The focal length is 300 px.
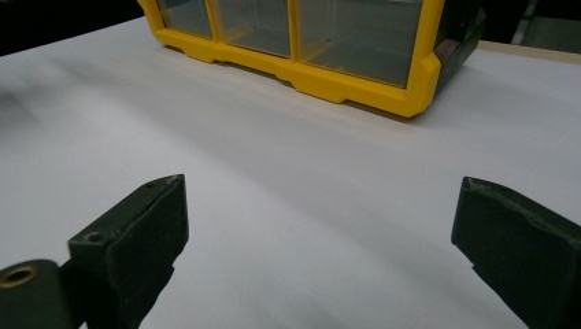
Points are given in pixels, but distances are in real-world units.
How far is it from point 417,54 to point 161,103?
0.248 m

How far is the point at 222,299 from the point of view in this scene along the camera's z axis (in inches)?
5.87

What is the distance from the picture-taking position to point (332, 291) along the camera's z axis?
5.81 inches

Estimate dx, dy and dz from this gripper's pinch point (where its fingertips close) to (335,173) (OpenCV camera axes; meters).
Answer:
(0.023, 0.000, 0.098)

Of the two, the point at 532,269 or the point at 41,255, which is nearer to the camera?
the point at 532,269

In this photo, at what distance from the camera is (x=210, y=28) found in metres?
0.360

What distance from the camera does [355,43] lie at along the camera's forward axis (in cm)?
25.0

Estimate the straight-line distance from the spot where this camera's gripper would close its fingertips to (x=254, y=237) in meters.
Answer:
0.079

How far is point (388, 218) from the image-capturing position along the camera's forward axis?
6.96 inches

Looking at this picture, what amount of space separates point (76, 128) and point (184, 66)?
149mm

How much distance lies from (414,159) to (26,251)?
26.0cm

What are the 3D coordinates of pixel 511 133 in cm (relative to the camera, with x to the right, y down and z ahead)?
(16.8, -2.3, 22.5)

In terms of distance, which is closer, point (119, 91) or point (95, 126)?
point (95, 126)

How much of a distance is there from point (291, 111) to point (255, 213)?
12.0 centimetres

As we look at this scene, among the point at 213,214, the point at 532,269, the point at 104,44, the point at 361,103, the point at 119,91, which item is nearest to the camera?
the point at 532,269

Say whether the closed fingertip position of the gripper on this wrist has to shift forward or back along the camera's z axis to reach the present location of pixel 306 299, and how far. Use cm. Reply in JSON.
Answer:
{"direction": "forward", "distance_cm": 3.3}

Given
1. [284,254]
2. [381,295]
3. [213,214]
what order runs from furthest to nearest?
1. [213,214]
2. [284,254]
3. [381,295]

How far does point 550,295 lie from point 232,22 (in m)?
0.348

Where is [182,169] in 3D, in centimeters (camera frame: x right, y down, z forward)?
(-8.2, 0.4, 22.9)

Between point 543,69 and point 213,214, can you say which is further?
point 543,69

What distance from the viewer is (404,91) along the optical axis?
0.779 ft

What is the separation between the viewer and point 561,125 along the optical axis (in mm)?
227

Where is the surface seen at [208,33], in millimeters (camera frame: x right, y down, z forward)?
(-101, -163, 370)

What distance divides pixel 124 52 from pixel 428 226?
472mm

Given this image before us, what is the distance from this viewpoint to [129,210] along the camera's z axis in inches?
2.70

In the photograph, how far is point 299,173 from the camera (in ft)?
0.701

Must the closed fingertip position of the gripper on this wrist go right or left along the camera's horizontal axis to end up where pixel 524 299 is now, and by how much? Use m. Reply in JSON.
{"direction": "right", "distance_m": 0.046}
